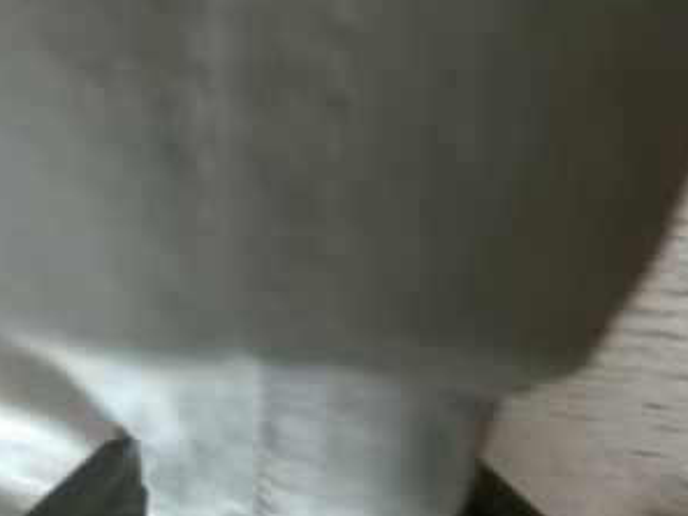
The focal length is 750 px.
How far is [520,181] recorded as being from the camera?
0.204ft

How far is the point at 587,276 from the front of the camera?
7.0 cm

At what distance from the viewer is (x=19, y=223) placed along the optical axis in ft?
0.24

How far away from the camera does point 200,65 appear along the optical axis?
5.8 centimetres

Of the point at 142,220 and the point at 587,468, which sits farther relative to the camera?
the point at 587,468

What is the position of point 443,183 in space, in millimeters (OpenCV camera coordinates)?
(8, -6, 63)

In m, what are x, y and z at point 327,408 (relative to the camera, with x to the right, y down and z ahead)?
(-0.002, 0.017, 0.085)

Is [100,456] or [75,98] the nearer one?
[75,98]

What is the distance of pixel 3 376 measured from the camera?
9.2 cm

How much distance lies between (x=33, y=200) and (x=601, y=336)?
0.06 meters

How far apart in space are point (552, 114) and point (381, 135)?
0.52 inches

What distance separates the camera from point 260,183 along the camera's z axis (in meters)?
0.07

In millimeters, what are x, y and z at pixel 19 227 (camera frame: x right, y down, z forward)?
(-33, -3, 75)

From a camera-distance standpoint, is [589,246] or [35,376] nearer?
[589,246]

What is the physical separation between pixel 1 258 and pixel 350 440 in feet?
0.14

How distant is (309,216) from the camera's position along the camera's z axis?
0.220 ft

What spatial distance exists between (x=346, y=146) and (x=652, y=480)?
0.06 metres

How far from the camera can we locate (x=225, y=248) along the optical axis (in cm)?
7.1

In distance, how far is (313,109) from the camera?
0.196 ft
